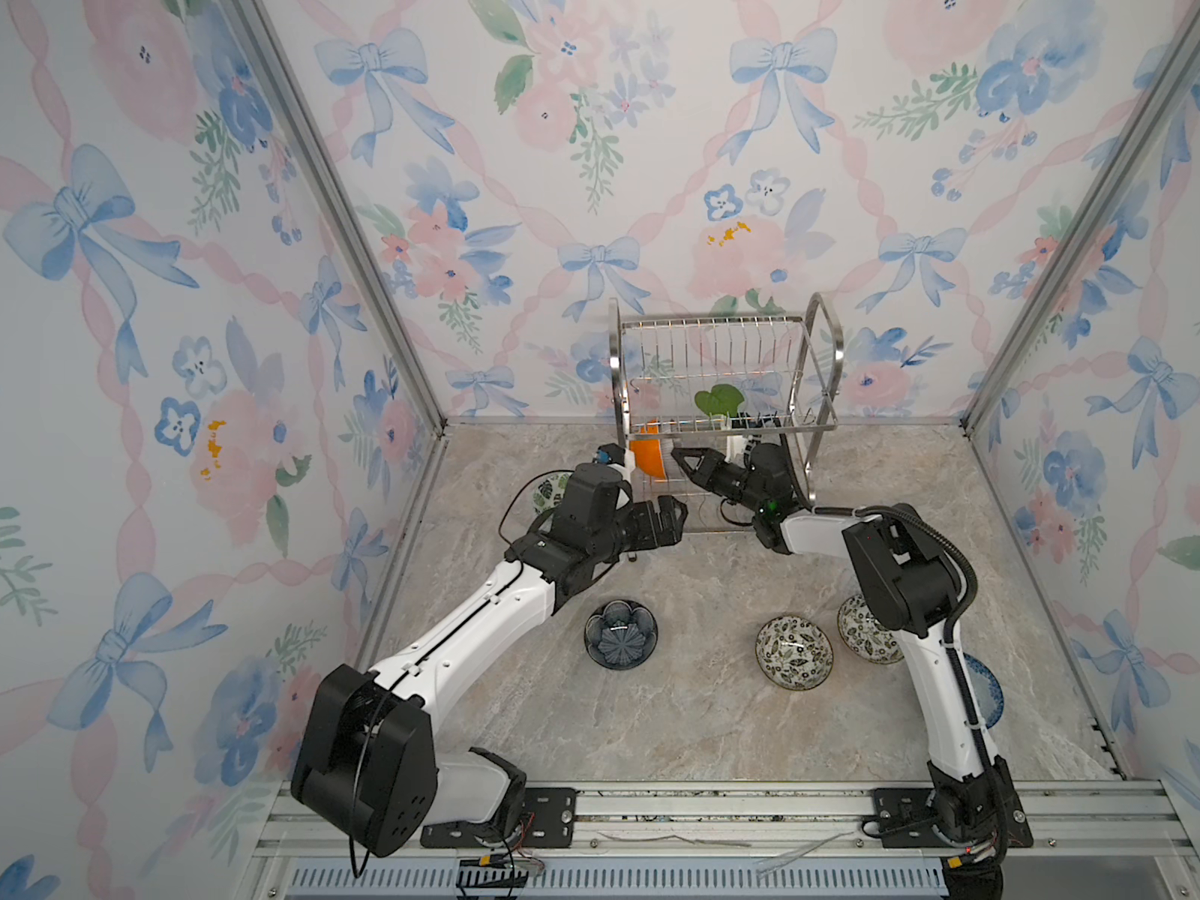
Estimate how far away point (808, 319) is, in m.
0.909
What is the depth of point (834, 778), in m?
0.792
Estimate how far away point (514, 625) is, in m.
0.535
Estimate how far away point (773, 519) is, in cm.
85.2
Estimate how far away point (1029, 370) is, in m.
1.091
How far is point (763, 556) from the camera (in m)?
1.024
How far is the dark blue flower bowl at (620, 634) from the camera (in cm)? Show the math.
Endpoints: (584, 634), (657, 634)
True size ≈ 11.4 cm
Size in pixels = 657 - 584 = 73 px
Focal length ≈ 560 px
Depth = focal length * true size / size in pixels = 560 * 11.4 / 73 = 87.5 cm
